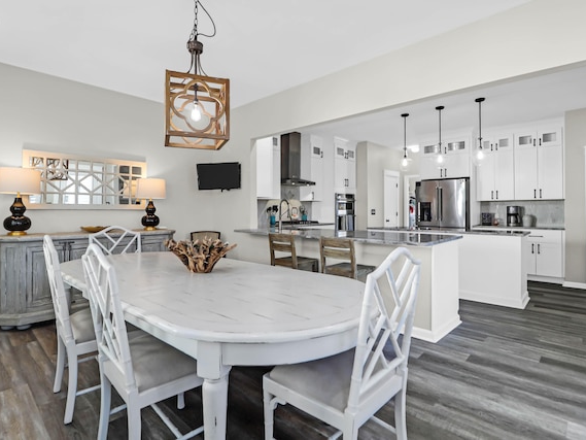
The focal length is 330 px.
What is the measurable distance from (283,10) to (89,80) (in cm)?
264

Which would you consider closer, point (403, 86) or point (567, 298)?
point (403, 86)

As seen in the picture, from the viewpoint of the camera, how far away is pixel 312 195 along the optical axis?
6.03 m

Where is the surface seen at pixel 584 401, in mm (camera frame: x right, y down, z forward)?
(1714, 1067, 1956)

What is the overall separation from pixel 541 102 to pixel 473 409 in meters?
4.26

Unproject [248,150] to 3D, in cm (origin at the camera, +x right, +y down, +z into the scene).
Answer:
(-60, -94, 448)

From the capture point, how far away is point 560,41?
2200mm

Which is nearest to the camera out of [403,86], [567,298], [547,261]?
[403,86]

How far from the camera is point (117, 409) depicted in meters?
1.66

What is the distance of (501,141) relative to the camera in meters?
5.73

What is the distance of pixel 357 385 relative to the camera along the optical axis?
3.62ft

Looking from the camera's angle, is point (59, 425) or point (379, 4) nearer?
point (59, 425)

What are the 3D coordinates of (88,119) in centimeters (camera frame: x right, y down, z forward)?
(-247, -122, 397)

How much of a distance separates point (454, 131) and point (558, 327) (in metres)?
3.74

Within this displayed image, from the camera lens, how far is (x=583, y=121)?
467 cm

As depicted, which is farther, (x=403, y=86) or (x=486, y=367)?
(x=403, y=86)

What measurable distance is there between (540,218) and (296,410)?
5.78 m

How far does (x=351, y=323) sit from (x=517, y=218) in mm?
5894

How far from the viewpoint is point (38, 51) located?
10.2 feet

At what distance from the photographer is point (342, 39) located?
2.87 meters

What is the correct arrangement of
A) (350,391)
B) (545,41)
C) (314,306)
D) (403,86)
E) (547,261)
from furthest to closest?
1. (547,261)
2. (403,86)
3. (545,41)
4. (314,306)
5. (350,391)

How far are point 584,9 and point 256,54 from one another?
2.44 metres

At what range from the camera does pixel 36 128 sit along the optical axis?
3.62 meters
